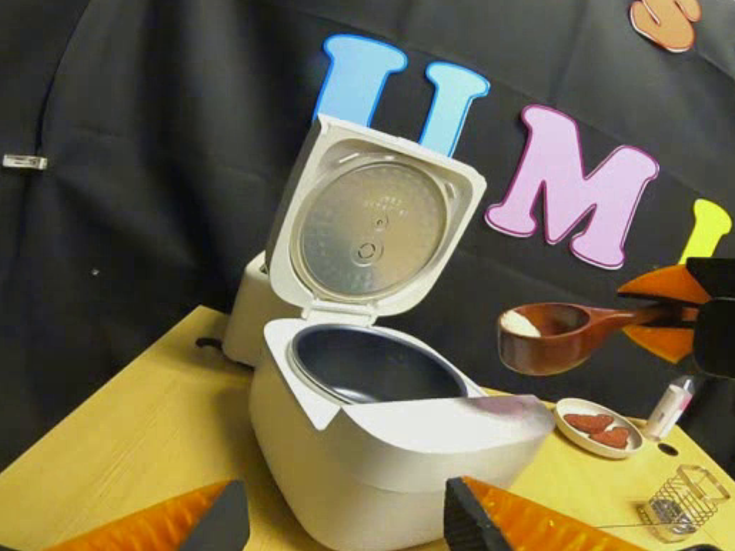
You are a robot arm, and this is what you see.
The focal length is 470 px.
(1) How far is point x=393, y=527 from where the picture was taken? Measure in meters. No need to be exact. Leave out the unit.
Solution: 0.33
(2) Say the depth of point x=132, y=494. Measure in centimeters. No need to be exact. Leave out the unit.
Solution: 34
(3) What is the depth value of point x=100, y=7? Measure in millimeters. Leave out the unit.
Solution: 636
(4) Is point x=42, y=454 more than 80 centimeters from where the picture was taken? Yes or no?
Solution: no
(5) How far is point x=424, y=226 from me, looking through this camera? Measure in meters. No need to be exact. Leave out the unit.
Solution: 0.54
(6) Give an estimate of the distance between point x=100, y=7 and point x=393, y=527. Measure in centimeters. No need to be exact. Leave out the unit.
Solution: 105
